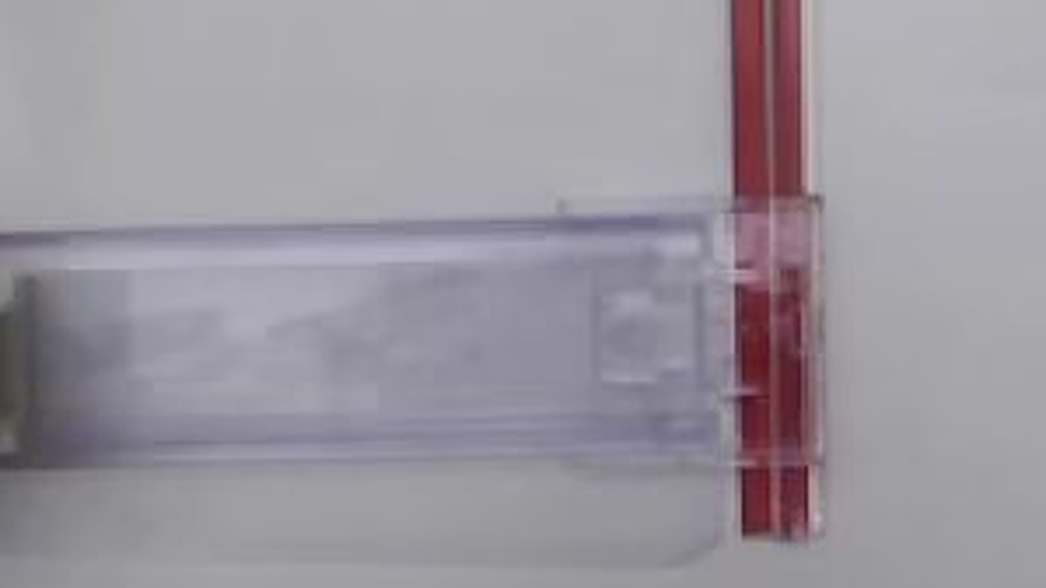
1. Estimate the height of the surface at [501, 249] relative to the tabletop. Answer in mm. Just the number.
0
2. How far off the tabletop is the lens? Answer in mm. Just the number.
243
